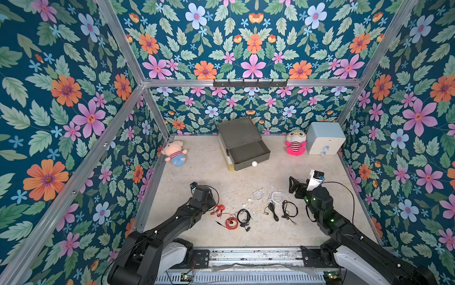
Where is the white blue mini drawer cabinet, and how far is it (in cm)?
(322, 138), 100.8 cm
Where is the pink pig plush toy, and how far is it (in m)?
(173, 149), 1.057 m
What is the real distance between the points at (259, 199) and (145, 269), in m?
0.605
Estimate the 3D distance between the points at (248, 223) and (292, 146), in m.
0.542
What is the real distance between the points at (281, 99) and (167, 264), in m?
0.967
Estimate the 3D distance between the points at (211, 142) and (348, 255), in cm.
92.6
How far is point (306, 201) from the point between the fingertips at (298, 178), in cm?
14.3
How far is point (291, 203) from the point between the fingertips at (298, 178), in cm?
16.7
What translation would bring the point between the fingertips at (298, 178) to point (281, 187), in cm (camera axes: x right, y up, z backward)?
-4.5, -7.1, -15.2
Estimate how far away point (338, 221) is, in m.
0.599
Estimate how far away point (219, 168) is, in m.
1.060
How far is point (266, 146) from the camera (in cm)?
90.4
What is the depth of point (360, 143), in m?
0.991
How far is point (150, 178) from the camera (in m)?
1.071
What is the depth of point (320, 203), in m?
0.613
